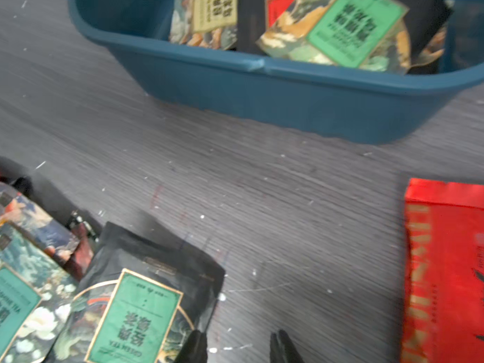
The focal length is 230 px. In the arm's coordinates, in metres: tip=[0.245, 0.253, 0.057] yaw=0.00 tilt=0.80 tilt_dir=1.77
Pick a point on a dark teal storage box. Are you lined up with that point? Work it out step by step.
Dark teal storage box: pixel (356, 105)
Going straight down, the gripper lands at: (260, 325)
Offset right in the picture ≈ 0.055 m
Offset up in the picture ≈ 0.098 m
Picture right, in the arm's axes = (cos(yaw), sin(yaw)) = (cos(0.00), sin(0.00)) = (1.000, 0.000)
Picture up, in the arm's axes = (-sin(yaw), cos(yaw)) = (0.000, 1.000)
Move = offset right * picture right + offset up * picture up = 0.055 * (1.000, 0.000) + 0.098 * (0.000, 1.000) = (0.055, 0.098) m
Target = tip + move = (0.245, 0.253) + (0.055, 0.098) = (0.300, 0.351) m
Distance to move = sqrt(0.055^2 + 0.098^2) = 0.112 m
Lined up (within 0.02 m)? 0.112 >= 0.02, so no
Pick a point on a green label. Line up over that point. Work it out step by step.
Green label: pixel (134, 325)
Going straight down, the gripper lands at: (260, 325)
Offset right in the picture ≈ -0.065 m
Offset up in the picture ≈ 0.001 m
Picture right, in the arm's axes = (cos(yaw), sin(yaw)) = (cos(0.00), sin(0.00)) = (1.000, 0.000)
Picture up, in the arm's axes = (-sin(yaw), cos(yaw)) = (0.000, 1.000)
Move = offset right * picture right + offset up * picture up = -0.065 * (1.000, 0.000) + 0.001 * (0.000, 1.000) = (-0.065, 0.001) m
Target = tip + move = (0.245, 0.253) + (-0.065, 0.001) = (0.180, 0.254) m
Distance to move = sqrt((-0.065)^2 + 0.001^2) = 0.065 m
Already lined up (within 0.02 m)? 0.065 >= 0.02, so no
